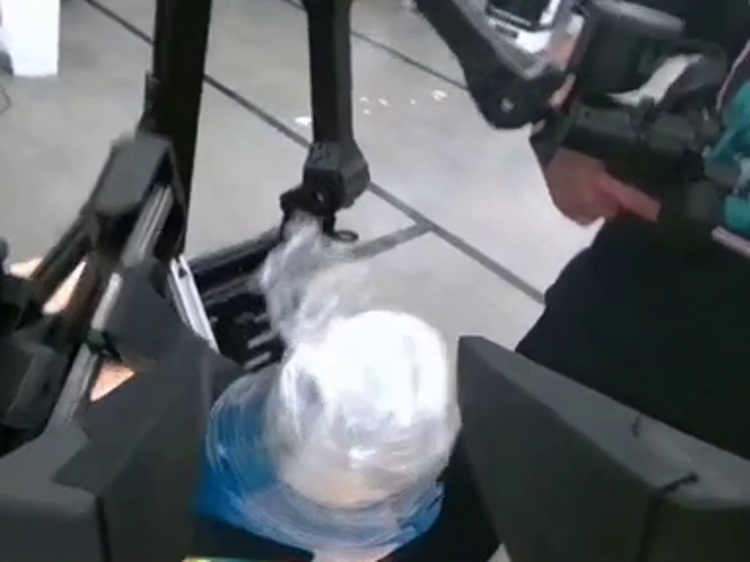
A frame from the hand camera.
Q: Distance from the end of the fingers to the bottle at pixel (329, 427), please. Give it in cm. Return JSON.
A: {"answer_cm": 1.9}
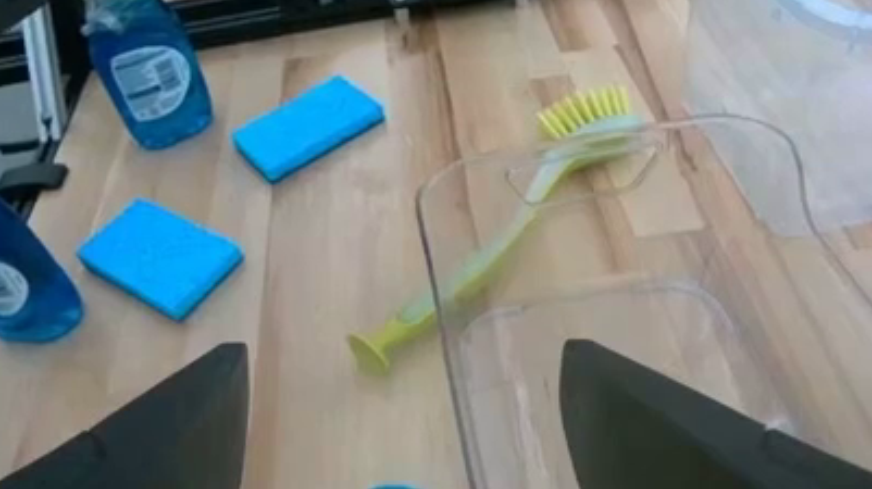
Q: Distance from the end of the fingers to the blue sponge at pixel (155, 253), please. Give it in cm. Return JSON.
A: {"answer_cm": 38.7}
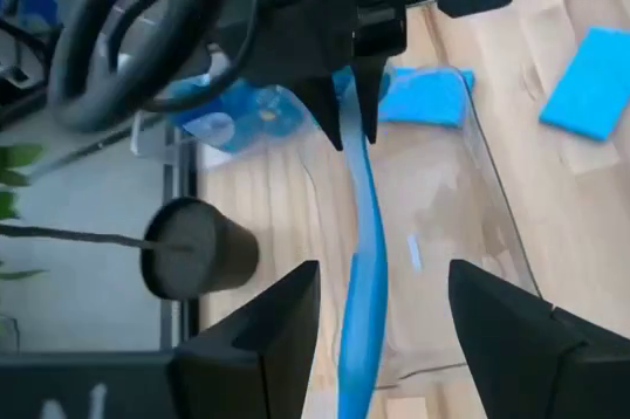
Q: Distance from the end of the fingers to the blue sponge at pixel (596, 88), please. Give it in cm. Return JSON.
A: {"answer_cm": 36.0}
